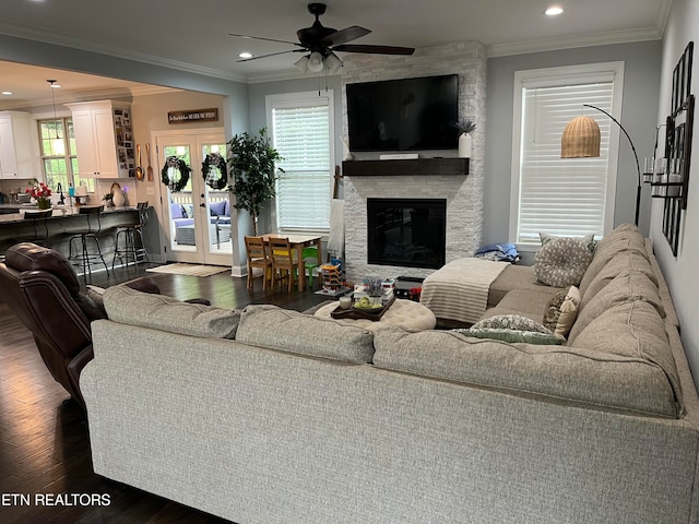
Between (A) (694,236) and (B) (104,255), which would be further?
(B) (104,255)

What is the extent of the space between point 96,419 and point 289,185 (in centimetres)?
522

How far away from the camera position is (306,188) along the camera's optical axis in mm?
7113

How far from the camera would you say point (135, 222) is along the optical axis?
834cm

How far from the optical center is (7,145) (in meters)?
9.52

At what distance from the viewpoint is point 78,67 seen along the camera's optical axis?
16.5ft

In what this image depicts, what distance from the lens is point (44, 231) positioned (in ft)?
22.9

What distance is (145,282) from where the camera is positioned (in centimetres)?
334

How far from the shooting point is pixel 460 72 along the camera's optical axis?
5.41 meters

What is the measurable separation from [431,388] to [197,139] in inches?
280

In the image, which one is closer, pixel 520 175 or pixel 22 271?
pixel 22 271

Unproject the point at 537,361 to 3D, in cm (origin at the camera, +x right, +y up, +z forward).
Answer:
(54, -29, 149)

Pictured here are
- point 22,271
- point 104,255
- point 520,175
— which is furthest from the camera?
point 104,255

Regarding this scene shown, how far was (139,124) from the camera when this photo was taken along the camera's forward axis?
8289 millimetres

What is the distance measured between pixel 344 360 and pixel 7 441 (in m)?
2.27

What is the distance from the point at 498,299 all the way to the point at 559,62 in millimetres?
2734

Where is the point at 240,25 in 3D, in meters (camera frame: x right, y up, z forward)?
(-0.97, 2.12, 4.63)

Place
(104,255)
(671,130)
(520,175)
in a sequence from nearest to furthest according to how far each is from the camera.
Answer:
(671,130) → (520,175) → (104,255)

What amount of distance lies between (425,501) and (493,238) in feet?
15.3

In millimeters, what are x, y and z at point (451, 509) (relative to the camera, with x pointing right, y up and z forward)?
(312, -757, 1584)

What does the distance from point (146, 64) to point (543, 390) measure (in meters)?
5.70

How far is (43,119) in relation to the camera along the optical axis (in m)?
9.46
